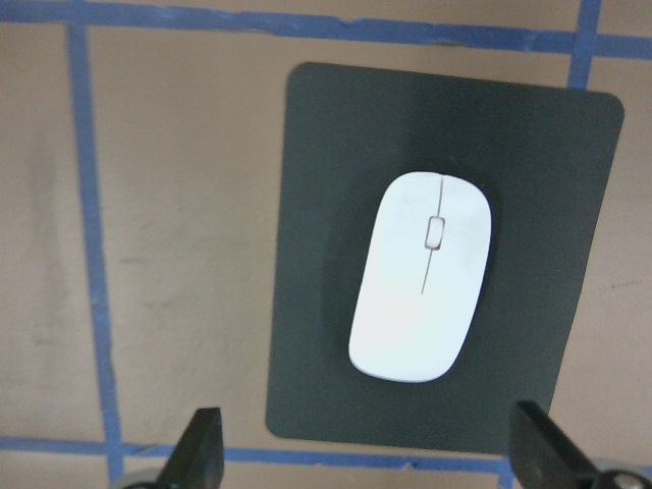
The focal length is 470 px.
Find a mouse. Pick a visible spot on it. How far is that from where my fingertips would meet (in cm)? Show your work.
Where the fingertips would meet: pixel (362, 415), depth ≈ 16.0 cm
Mouse: pixel (431, 236), depth ≈ 23.9 cm
Forward = object depth − fingertip depth = 23.9 − 16.0 = 7.9 cm
Right of the fingertips ≈ 4.0 cm
Down from the fingertips ≈ -6.2 cm
Distance = √(forward² + right² + down²) = √(7.9² + 4.0² + (-6.2)²) = 10.8 cm
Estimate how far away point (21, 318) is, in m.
0.27
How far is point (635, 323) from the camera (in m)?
0.28
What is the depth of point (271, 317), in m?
0.27
